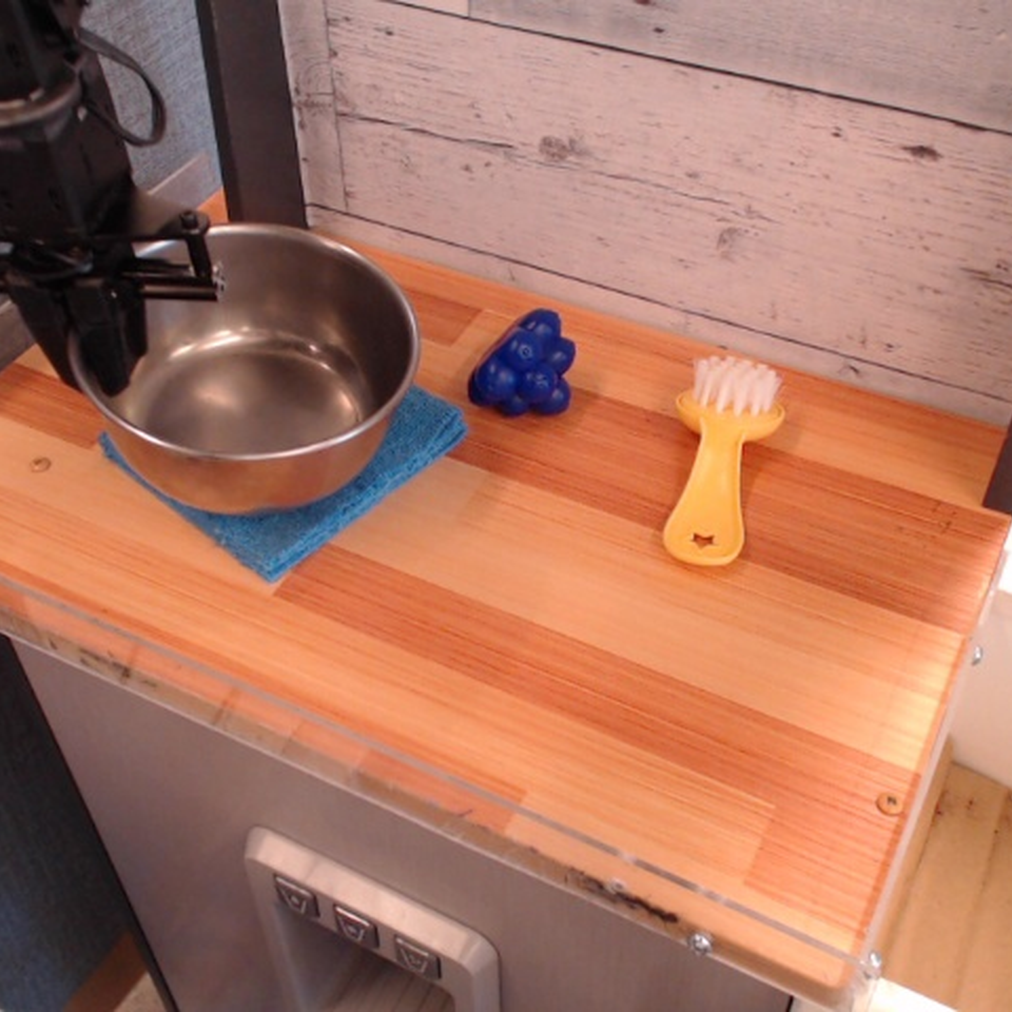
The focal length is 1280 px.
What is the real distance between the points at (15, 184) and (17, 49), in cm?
4.5
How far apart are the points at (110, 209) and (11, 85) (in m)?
0.054
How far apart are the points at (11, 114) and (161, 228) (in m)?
0.056
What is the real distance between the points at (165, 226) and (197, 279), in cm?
2.1
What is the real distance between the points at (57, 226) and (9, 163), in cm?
2.4
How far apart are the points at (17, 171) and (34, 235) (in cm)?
2.3
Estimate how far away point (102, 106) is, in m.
0.421
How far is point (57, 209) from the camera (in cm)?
40.8
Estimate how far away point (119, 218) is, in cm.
42.0
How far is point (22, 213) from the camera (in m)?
0.411
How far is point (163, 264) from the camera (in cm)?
43.1
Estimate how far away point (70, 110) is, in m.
0.400
